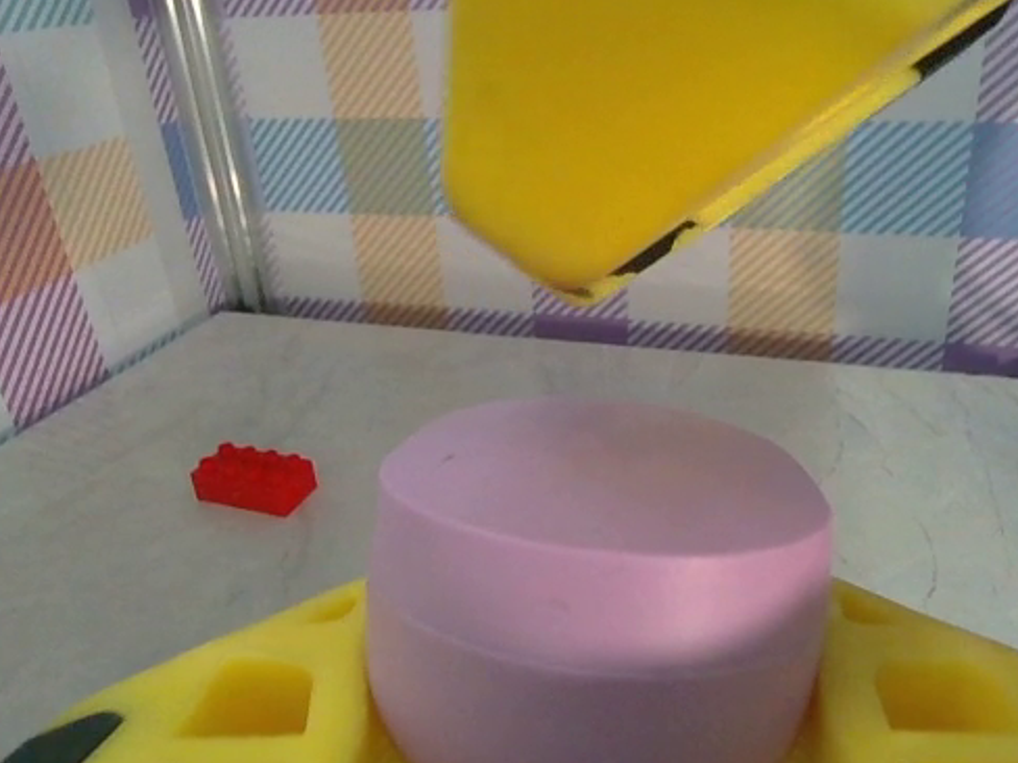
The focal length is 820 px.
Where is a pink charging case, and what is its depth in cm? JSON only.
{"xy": [599, 584], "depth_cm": 5.3}
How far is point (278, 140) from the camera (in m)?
0.752
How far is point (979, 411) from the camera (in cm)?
53.8
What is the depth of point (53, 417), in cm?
58.0
